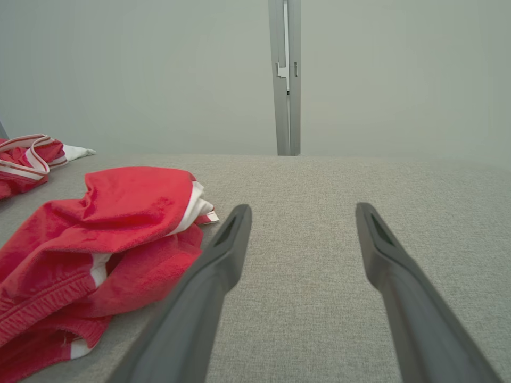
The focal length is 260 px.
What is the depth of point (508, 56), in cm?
60.6
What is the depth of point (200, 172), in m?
0.420
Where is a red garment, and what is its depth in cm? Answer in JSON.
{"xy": [100, 251], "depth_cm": 16.4}
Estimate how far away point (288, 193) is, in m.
0.359
